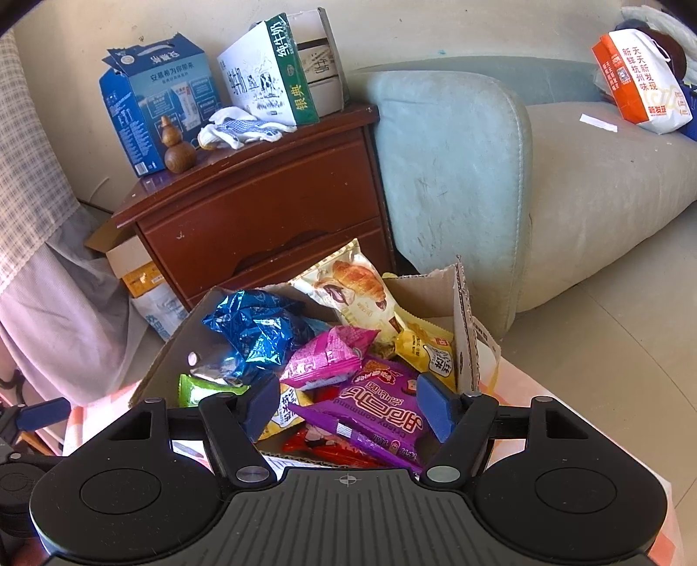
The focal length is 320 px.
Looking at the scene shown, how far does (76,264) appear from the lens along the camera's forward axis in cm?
50.7

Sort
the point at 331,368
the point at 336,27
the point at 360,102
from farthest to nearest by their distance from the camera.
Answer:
the point at 336,27
the point at 360,102
the point at 331,368

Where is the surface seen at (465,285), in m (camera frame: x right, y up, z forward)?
(0.092, 0.012, 0.249)

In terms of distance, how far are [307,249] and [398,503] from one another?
0.59m

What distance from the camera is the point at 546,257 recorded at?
41.7 cm

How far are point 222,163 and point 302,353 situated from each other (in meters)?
0.36

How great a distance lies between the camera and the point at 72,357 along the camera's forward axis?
528mm

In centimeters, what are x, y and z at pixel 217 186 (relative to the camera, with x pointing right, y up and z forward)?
(-21.6, 18.7, 47.7)

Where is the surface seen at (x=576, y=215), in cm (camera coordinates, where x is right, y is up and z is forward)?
(34.8, 13.1, 40.0)

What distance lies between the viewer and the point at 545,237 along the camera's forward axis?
0.40 metres

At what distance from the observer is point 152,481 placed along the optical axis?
4.8cm

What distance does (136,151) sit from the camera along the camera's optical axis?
54.0 cm

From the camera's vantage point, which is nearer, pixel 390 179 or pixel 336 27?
pixel 390 179

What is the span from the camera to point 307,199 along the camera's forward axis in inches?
21.84

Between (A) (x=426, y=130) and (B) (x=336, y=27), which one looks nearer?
(A) (x=426, y=130)

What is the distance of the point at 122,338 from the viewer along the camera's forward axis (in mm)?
628

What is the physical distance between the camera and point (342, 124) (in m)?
0.48

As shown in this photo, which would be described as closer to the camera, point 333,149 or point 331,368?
point 331,368

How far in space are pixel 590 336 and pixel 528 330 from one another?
16.0cm

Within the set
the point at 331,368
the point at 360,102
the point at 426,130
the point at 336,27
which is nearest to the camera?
the point at 331,368

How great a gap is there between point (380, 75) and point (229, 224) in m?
0.36

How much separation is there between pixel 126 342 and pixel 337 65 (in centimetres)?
73.7

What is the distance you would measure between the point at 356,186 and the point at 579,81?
1175mm
